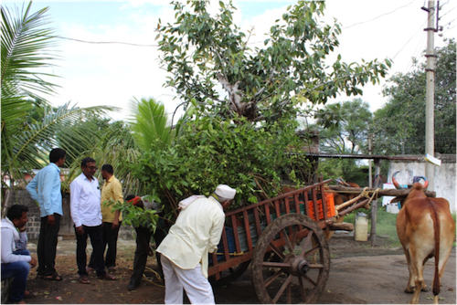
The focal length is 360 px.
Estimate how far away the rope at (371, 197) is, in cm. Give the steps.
Edge pixels: (363, 189), (380, 189)
Physical size ≈ 25.9 cm
Apparent size = 380 − 363 = 17 px
Depth = focal length × physical size ÷ apparent size = 360 × 25.9 ÷ 17 = 548.5 cm
